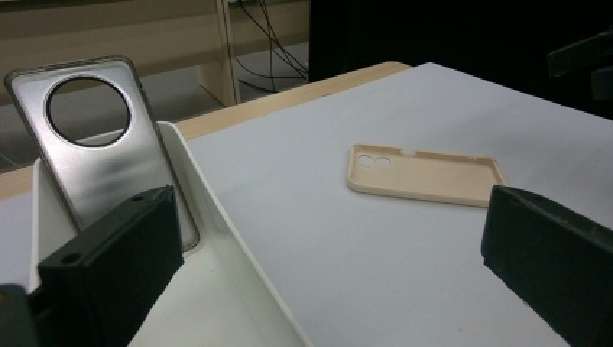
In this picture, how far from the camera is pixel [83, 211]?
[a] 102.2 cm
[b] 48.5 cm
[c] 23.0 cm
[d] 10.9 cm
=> [c] 23.0 cm
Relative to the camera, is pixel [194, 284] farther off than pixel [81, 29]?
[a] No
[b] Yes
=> [a] No
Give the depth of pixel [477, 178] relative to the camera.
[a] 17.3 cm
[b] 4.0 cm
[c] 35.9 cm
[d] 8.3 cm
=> [c] 35.9 cm
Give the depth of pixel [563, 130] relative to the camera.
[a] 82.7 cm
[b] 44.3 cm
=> [b] 44.3 cm
